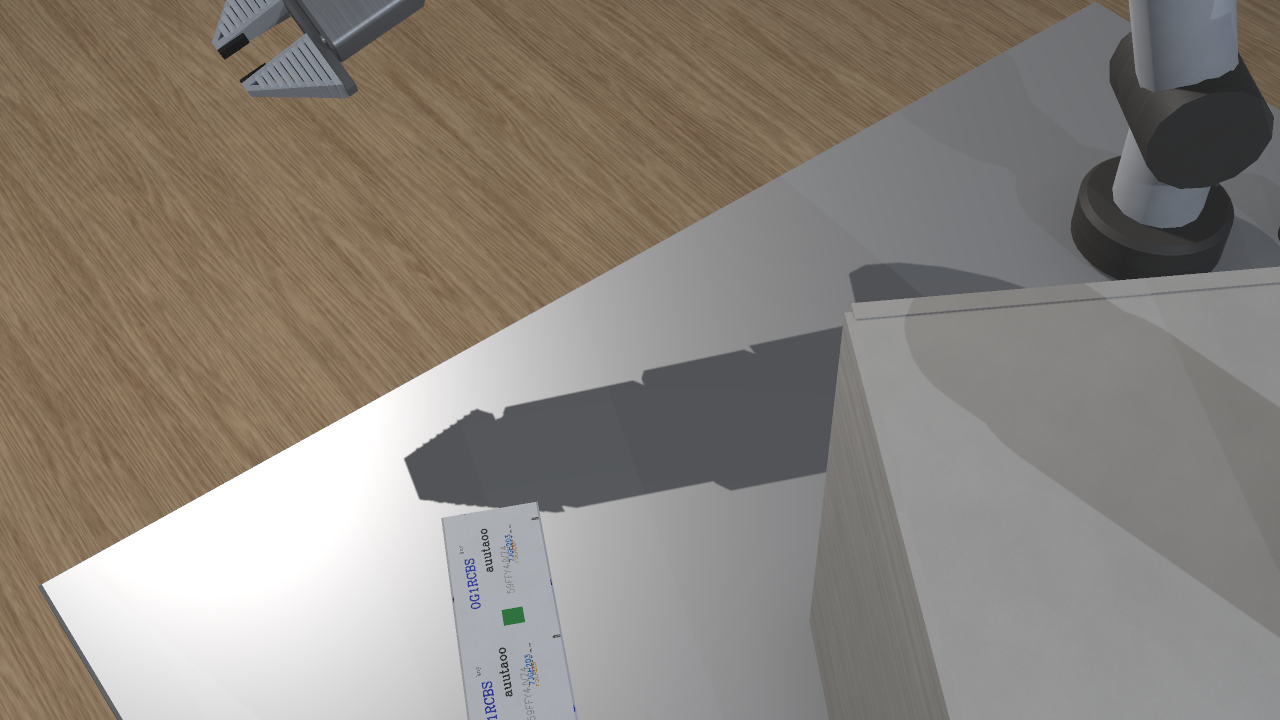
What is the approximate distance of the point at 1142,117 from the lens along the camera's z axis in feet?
2.763

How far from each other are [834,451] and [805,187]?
369 mm

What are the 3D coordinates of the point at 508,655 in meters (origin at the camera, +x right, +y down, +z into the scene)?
(-0.048, 0.109, 0.557)

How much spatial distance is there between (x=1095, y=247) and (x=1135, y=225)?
27mm

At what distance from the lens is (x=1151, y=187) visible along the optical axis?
0.882m

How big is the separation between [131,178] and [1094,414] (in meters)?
1.777

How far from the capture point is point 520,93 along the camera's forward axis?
7.188 ft

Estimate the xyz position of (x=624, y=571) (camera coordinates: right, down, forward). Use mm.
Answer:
(-8, 110, 787)

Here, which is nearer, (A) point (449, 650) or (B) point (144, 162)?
(A) point (449, 650)

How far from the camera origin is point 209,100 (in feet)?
7.206

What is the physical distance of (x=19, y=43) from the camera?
2.300m

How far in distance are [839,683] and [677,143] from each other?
1.491 metres

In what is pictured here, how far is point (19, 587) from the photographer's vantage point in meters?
1.638

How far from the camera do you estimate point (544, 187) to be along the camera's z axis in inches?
80.84

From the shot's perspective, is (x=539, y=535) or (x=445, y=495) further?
(x=445, y=495)

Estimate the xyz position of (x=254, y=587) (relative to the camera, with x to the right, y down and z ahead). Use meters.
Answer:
(-0.200, 0.118, 0.786)

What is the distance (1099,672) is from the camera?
19.19 inches

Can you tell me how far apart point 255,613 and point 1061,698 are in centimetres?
44.3

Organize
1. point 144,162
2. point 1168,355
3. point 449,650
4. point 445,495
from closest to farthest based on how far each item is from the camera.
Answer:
1. point 1168,355
2. point 449,650
3. point 445,495
4. point 144,162

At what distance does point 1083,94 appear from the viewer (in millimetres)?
1041

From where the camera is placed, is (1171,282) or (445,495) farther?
(445,495)

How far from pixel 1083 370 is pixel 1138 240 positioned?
352 millimetres

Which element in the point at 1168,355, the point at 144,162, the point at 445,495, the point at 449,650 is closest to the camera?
the point at 1168,355
